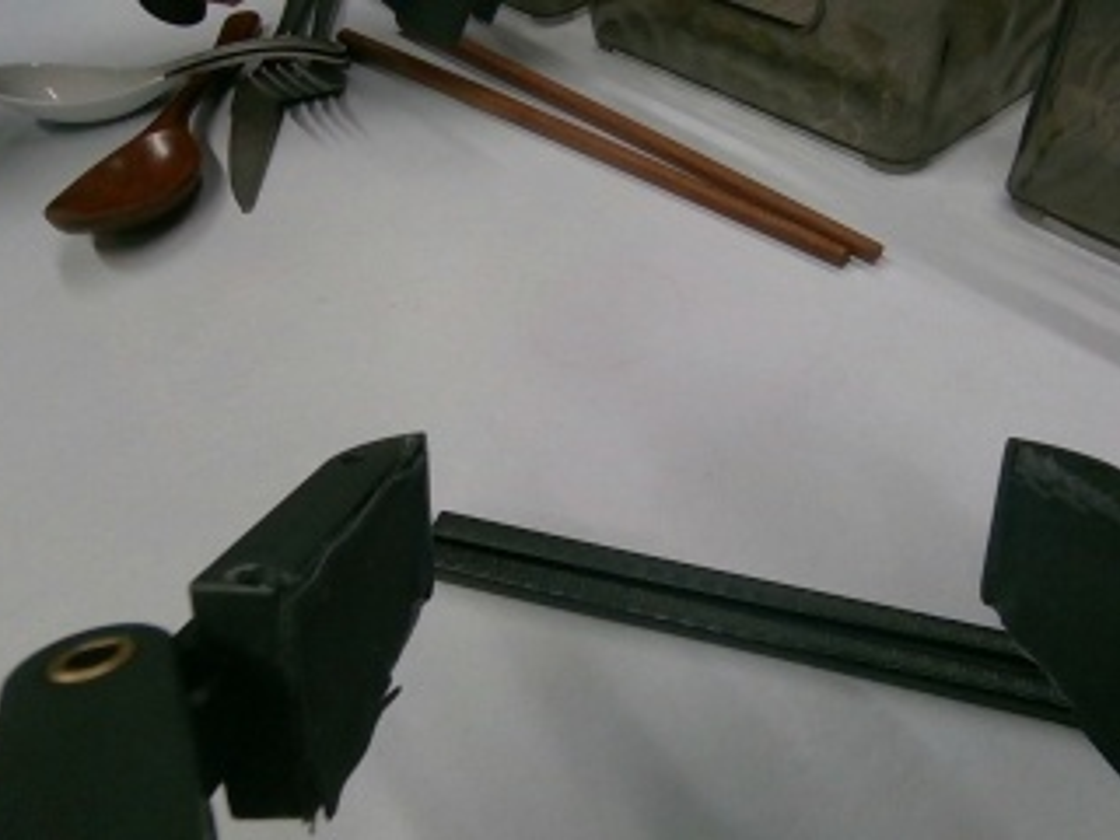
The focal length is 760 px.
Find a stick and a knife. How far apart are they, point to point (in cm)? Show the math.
Stick: pixel (733, 617), depth ≈ 13.5 cm
Knife: pixel (250, 148), depth ≈ 27.3 cm
Offset across the image ≈ 20.6 cm
Depth offset = 27.3 − 13.5 = 13.8 cm
Straight-line distance = √(offset across the image² + depth offset²) = √(20.6² + 13.8²) = 24.8 cm
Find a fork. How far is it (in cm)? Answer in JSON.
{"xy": [302, 68], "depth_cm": 30.0}
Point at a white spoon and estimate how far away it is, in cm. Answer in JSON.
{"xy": [64, 85], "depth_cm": 30.1}
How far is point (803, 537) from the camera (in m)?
0.146
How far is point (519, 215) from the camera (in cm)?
22.7
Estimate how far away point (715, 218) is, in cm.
21.4
